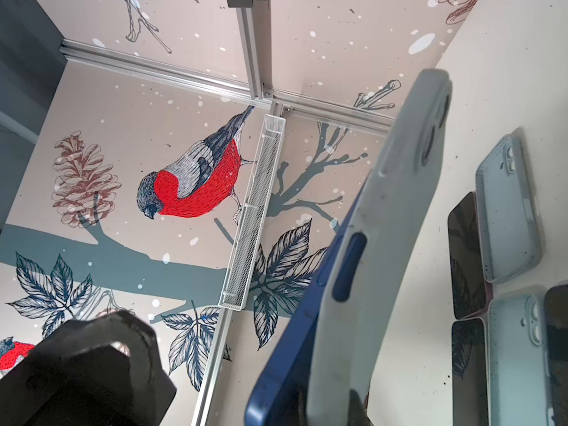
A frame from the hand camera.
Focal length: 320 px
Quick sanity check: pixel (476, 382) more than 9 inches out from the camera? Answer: Yes.
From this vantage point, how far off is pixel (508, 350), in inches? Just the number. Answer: 10.7
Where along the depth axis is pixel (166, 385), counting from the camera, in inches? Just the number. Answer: 6.0
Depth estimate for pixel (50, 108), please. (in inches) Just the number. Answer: 36.8
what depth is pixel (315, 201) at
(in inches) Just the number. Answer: 34.2
